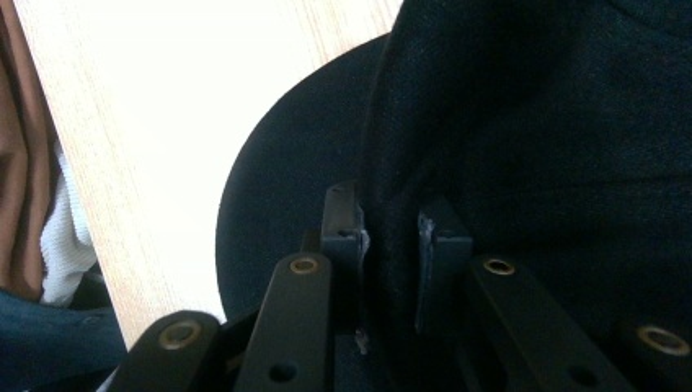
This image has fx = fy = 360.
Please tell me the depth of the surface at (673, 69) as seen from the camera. 12.5 cm
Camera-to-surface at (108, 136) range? 19.2 cm
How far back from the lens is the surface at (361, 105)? 15.8 cm
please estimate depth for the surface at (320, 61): 18.2 cm
